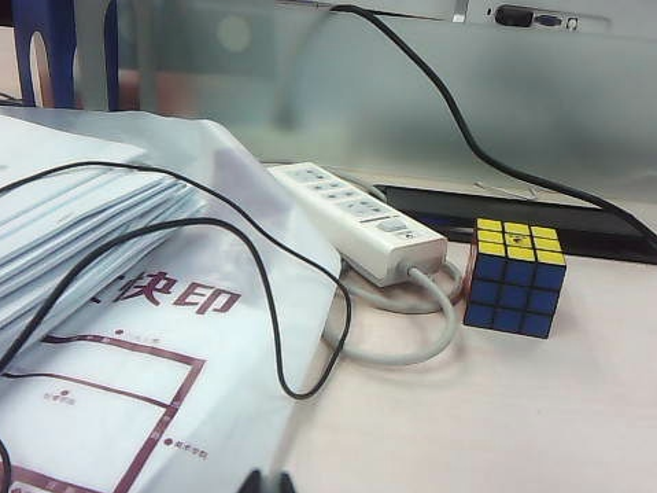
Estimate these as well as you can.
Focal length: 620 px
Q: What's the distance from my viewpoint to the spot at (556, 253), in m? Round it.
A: 0.42 m
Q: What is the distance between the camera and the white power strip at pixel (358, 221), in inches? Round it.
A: 19 in
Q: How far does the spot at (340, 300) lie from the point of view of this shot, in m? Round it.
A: 0.45 m
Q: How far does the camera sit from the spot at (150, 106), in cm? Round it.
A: 66 cm
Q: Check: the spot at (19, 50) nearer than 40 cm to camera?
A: no
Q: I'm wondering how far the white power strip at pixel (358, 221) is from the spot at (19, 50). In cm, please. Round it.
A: 35 cm
